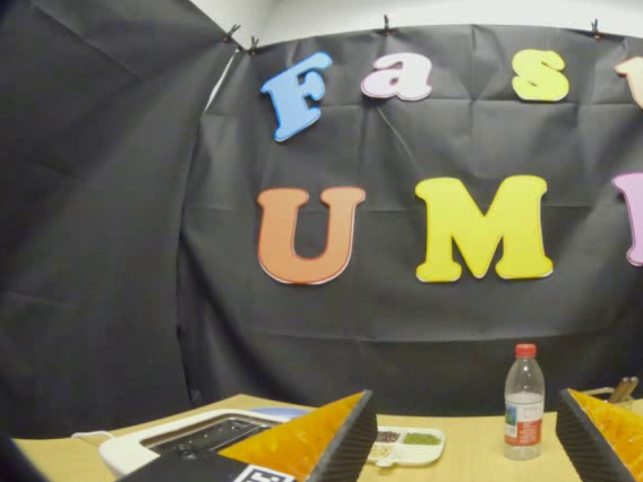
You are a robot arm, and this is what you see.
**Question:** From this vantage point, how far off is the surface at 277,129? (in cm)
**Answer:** The depth is 113.5 centimetres.

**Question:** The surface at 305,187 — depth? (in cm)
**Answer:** Close to 105.9 centimetres.

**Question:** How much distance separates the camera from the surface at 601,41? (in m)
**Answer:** Approximately 0.809 metres.

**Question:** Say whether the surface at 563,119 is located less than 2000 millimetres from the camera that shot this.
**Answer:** Yes.

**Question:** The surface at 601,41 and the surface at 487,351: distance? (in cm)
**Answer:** Somewhere around 126.6 centimetres.

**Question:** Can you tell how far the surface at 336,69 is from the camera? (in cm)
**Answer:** Somewhere near 112.4 centimetres.

